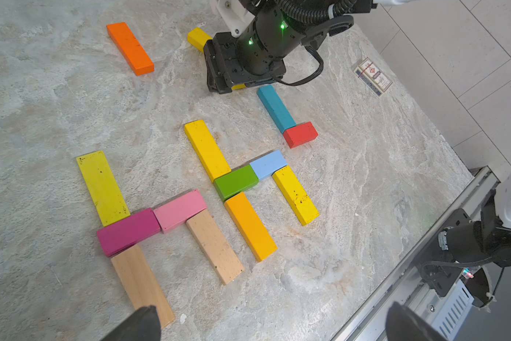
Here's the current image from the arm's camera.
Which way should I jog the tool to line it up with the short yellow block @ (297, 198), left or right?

right

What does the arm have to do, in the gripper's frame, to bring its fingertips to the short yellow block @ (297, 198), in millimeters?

right 36 millimeters, down 112 millimeters, forward 257 millimeters

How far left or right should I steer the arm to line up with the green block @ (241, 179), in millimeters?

left 47 millimeters

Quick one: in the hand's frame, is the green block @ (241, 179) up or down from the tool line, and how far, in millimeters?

down 79 millimeters

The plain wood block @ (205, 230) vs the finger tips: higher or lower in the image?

higher

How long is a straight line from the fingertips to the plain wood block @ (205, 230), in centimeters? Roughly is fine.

23 centimeters

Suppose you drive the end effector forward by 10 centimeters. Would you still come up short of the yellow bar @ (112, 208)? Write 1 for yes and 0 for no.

1

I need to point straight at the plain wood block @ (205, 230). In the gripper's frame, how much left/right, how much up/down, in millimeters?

left 87 millimeters, down 110 millimeters

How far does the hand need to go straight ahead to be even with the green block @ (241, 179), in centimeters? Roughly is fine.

25 centimeters

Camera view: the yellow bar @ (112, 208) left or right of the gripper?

left

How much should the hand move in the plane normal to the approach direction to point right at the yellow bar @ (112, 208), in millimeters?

left 186 millimeters, down 72 millimeters

